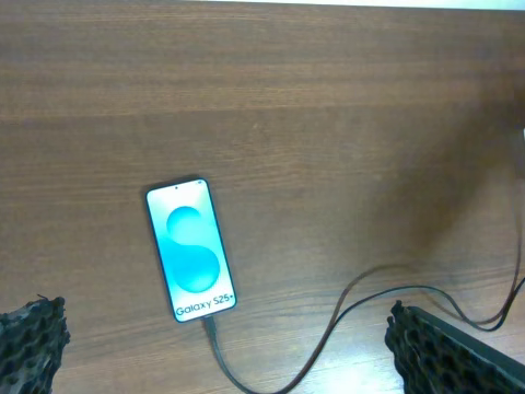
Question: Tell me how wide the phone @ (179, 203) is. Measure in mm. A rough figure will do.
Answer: 74 mm

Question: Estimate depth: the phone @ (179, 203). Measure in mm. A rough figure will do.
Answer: 420 mm

